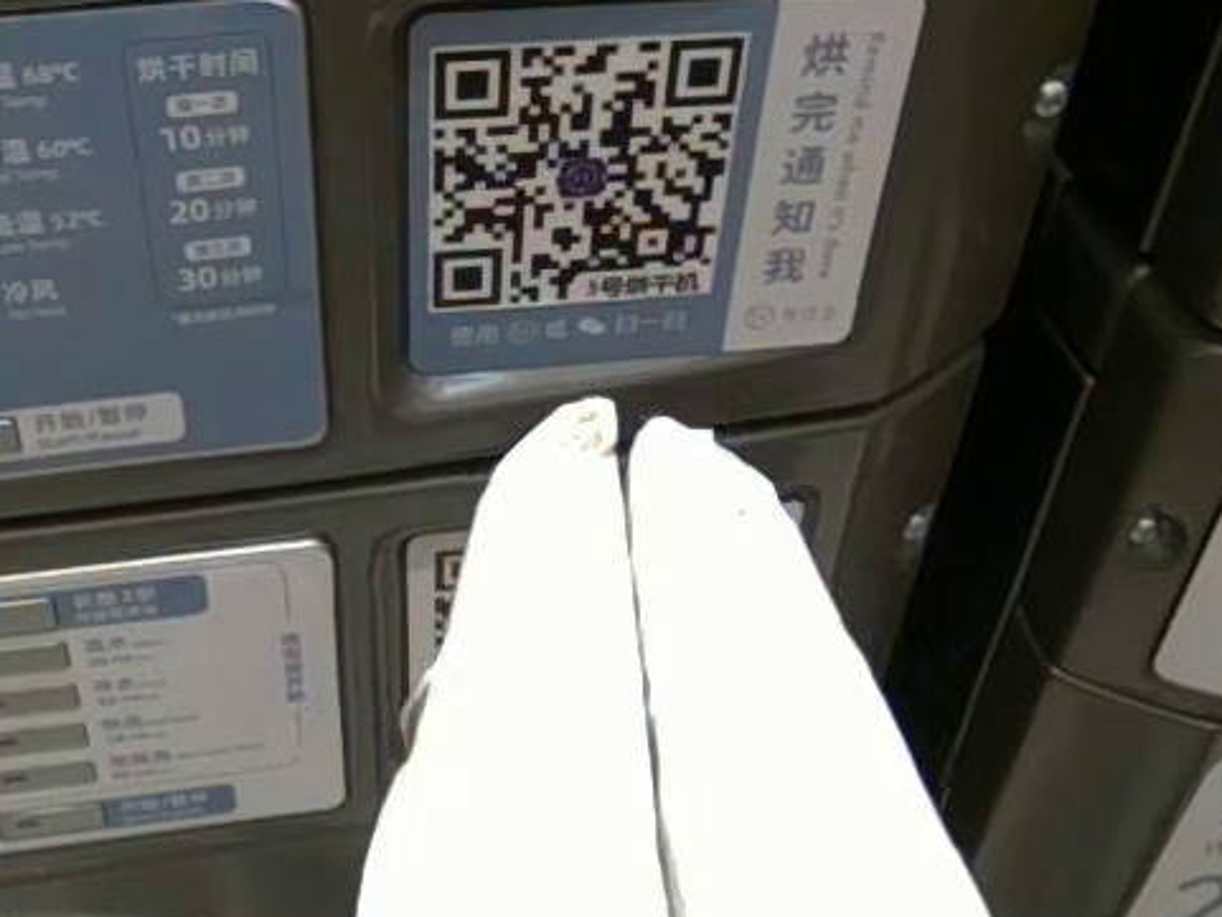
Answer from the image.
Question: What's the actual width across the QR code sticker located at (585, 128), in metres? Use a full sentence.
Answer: The QR code sticker located at (585, 128) has a width of 0.062 m.

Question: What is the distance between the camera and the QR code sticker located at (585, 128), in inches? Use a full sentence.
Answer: The z-distance from the camera to the QR code sticker located at (585, 128) is 13.0 in.

